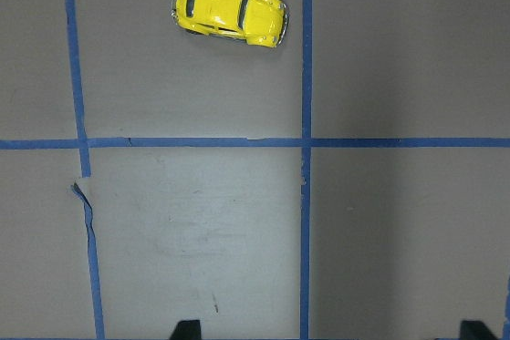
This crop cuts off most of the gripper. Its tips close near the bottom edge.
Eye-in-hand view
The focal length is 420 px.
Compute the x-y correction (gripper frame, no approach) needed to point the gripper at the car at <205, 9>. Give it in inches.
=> left: 3.9 inches and up: 7.7 inches
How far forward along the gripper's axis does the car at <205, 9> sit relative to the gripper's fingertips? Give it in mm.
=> 270 millimeters
